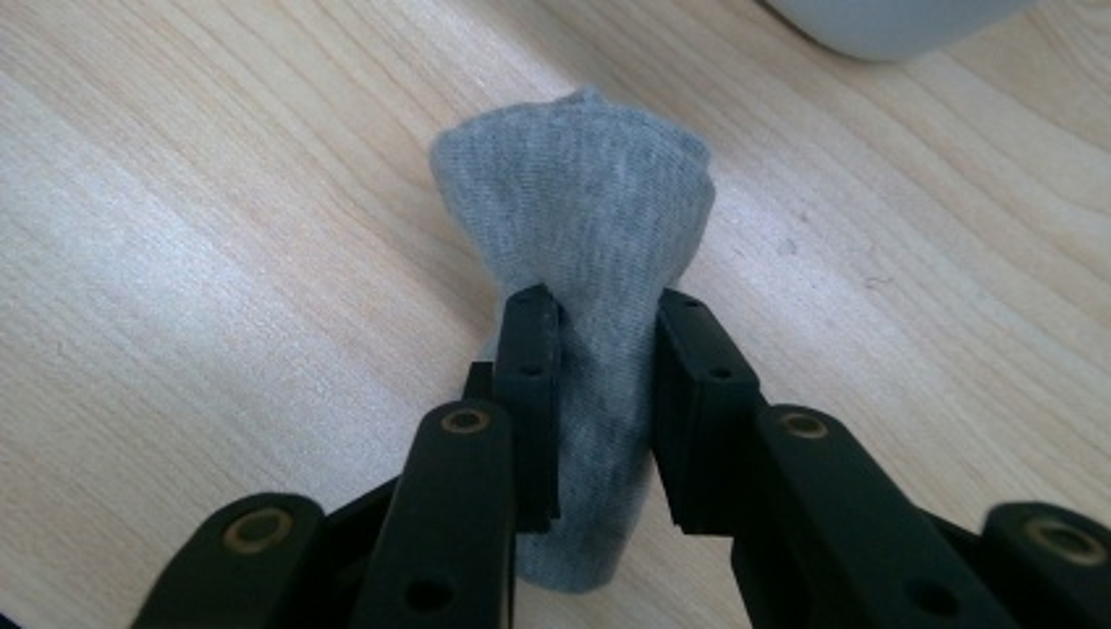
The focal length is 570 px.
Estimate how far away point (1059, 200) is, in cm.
14.9
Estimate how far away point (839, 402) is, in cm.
14.4
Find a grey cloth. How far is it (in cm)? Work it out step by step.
Location: (572, 179)
Endpoints: (558, 102), (642, 499)
Size in the image = sqrt((642 - 558)^2 + (499 - 102)^2) = 406 px
Physical size: about 6.5 cm
Depth = focal length * physical size / size in the image = 570 * 6.5 / 406 = 9.1 cm
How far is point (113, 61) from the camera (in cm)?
12.4
